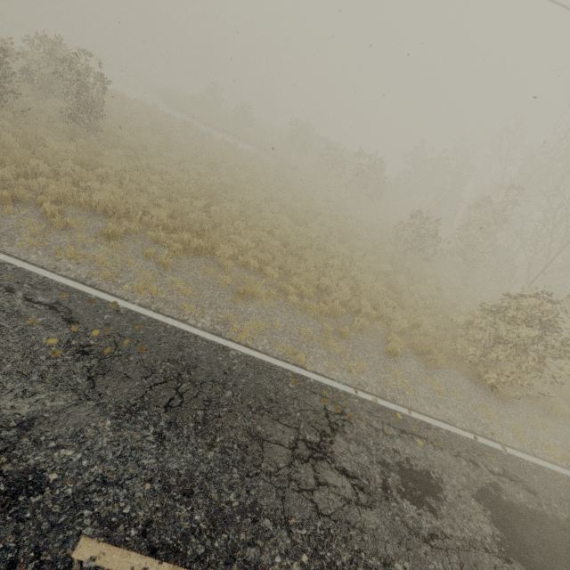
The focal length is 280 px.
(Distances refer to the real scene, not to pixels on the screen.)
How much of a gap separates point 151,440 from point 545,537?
7.28 metres

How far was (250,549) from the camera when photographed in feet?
11.8

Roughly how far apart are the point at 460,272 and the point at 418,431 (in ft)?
45.8

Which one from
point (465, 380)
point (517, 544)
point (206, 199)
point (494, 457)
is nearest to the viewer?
point (517, 544)

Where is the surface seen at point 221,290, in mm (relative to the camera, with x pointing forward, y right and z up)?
(7883, -1761, -160)

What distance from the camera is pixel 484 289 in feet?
53.7

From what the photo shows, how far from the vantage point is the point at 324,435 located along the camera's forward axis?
5289 millimetres

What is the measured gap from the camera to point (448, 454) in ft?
19.8

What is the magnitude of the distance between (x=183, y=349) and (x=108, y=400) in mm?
1559

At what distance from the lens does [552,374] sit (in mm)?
7898

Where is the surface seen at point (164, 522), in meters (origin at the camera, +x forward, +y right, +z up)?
(3.51, -1.49, -2.92)

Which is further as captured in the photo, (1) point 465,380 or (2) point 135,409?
(1) point 465,380

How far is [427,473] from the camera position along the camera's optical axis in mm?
5457

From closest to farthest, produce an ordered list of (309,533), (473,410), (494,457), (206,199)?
(309,533), (494,457), (473,410), (206,199)

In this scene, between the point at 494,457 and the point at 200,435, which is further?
the point at 494,457

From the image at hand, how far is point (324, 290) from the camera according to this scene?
10312 mm

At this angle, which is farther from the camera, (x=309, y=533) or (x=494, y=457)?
(x=494, y=457)

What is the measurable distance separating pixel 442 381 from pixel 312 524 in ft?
19.7

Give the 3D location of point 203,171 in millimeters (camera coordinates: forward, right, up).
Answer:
(14406, -4119, 5740)

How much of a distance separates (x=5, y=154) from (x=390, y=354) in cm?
1347

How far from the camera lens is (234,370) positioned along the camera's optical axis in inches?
226

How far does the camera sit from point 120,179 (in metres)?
11.1
